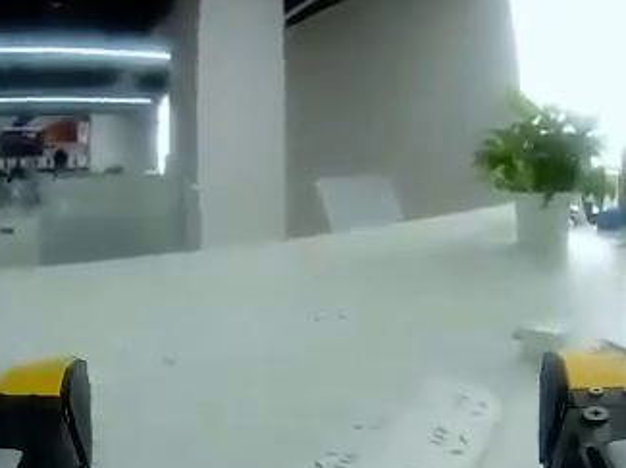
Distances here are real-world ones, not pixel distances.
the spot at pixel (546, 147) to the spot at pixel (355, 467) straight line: 33.0 in.
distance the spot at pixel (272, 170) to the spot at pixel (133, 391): 110.2 in.
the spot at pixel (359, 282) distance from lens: 25.9 in.
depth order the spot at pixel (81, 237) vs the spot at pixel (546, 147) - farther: The spot at pixel (81, 237).
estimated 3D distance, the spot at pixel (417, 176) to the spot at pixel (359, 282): 92.3 in.
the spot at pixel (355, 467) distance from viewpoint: 7.8 in.
